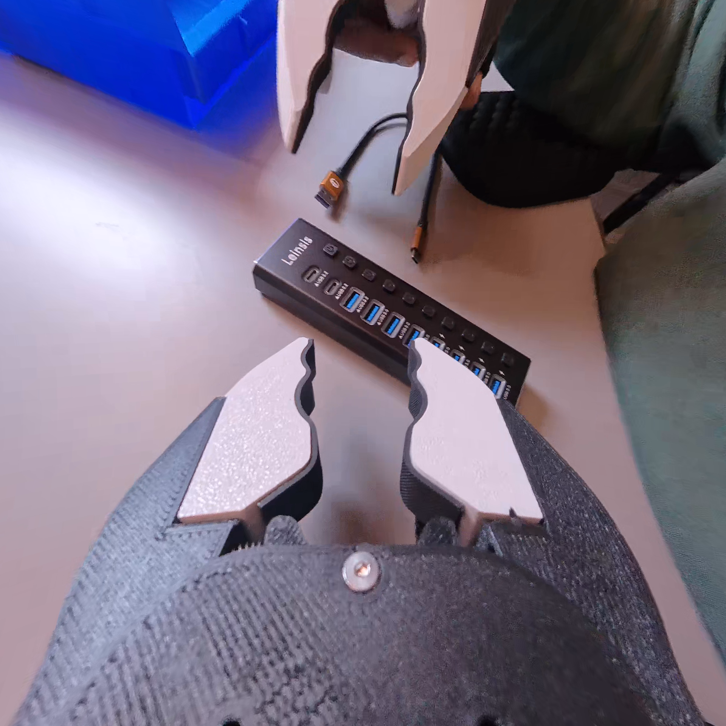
Relative to the camera, the black USB hub @ <377, 306> sits at a depth of 18 centimetres.
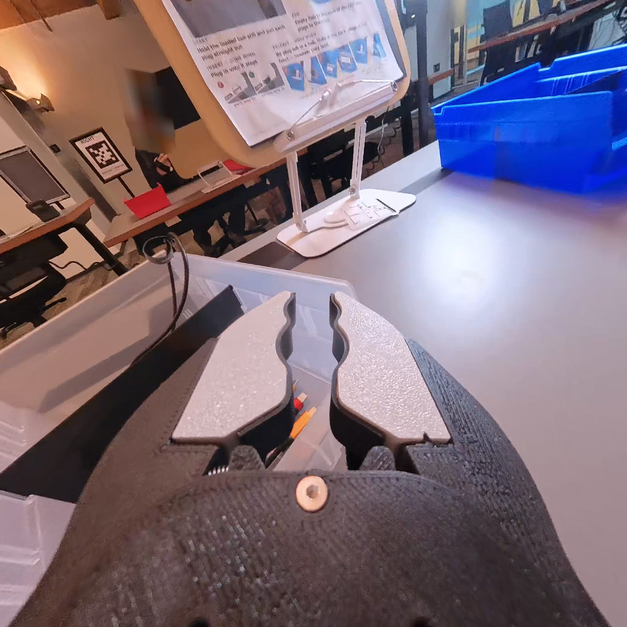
Relative to the camera, the grey table @ <475, 305> sits at a depth of 24 centimetres.
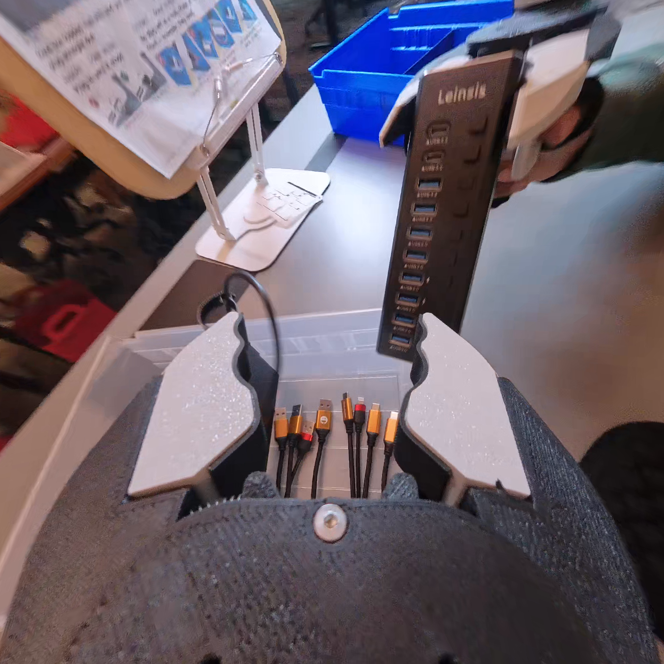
Relative to the camera, the blue bin @ <359, 79> sits at a depth of 41 centimetres.
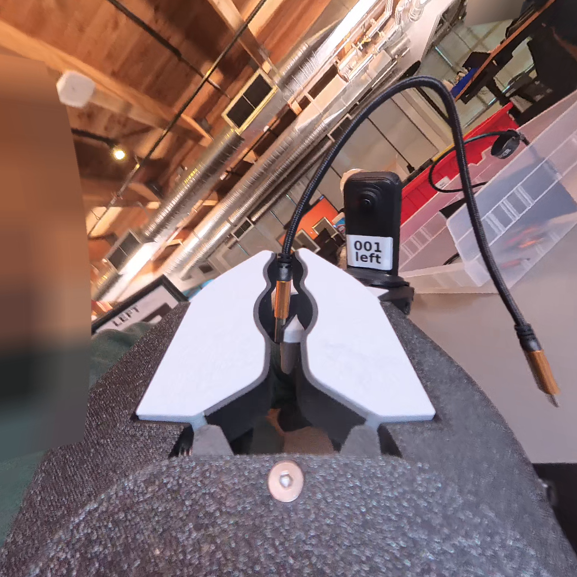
Relative to the camera, the free plug @ <542, 375> sits at a depth of 14 centimetres.
